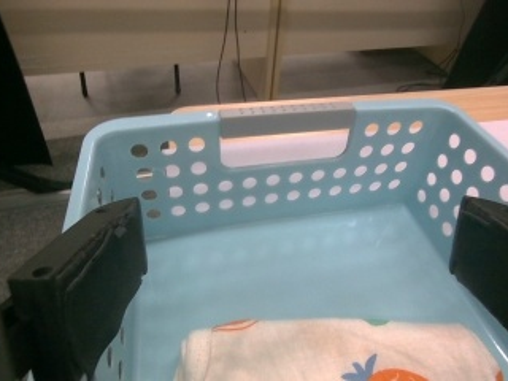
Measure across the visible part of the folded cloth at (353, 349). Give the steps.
Actual size ~ 14.8 cm
Edges: (181, 349), (488, 349)
Apparent size = 488 - 181 = 307 px
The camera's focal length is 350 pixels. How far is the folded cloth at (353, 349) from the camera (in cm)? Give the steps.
Distance = focal length * actual size / apparent size = 350 * 14.8 / 307 = 16.9 cm
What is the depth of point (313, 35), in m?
1.41
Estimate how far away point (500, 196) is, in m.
0.18
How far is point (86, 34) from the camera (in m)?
1.12
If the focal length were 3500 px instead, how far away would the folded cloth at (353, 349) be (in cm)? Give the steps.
Distance = focal length * actual size / apparent size = 3500 * 14.8 / 307 = 168.7 cm
